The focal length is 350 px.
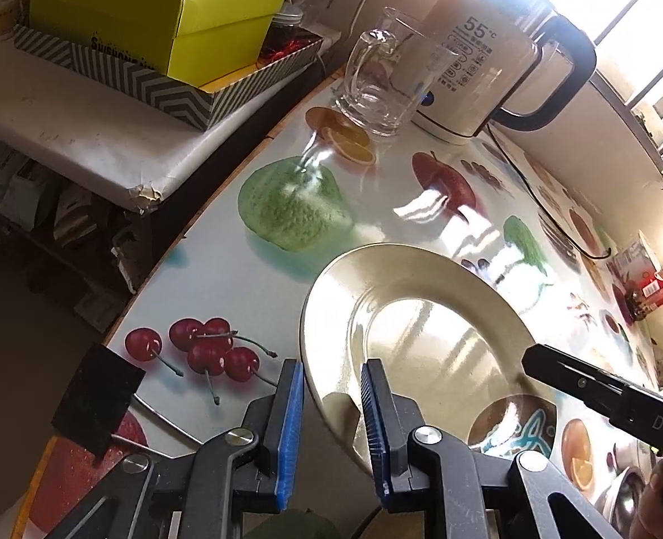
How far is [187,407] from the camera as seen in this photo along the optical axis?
0.14 metres

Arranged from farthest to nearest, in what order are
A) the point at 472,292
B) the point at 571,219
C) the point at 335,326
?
1. the point at 571,219
2. the point at 472,292
3. the point at 335,326

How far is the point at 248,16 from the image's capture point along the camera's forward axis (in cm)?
23.9

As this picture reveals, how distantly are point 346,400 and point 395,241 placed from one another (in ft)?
0.52

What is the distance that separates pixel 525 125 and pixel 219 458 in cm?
46.7

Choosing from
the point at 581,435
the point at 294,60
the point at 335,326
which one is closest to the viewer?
the point at 335,326

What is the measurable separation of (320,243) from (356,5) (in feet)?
1.52

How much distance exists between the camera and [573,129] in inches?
19.64

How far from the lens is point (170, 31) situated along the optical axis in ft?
0.60

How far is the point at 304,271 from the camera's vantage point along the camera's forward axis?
21.1 cm

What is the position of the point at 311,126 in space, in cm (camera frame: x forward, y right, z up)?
(29.1, -1.8, 12.8)

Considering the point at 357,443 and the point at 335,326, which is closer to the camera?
the point at 357,443

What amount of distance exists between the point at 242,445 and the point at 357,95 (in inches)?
12.58

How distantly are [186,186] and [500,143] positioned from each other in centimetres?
49.2

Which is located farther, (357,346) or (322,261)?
(322,261)

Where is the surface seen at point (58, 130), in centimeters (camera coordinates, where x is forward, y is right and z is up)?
(18.7, -20.8, 10.9)

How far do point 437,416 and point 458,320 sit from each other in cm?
6.0

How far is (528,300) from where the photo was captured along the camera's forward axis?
301 mm

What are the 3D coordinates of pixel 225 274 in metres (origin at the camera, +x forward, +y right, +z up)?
(0.188, -0.060, -0.003)

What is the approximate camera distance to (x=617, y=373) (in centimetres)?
33.1

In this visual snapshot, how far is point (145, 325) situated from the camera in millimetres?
156

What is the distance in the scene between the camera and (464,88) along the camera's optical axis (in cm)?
33.8

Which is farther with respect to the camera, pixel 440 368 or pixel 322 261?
pixel 322 261
